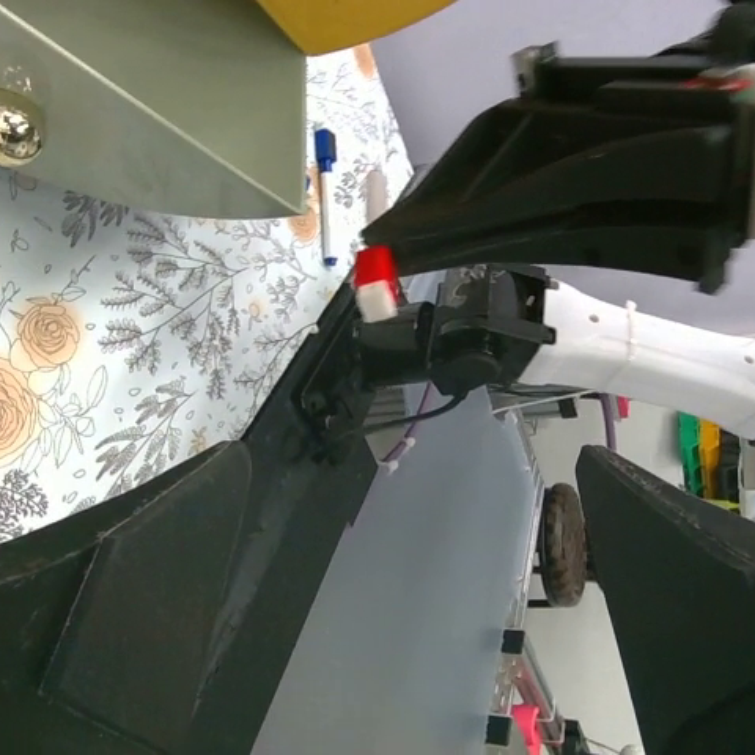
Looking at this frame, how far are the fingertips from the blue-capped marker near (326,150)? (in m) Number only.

0.375

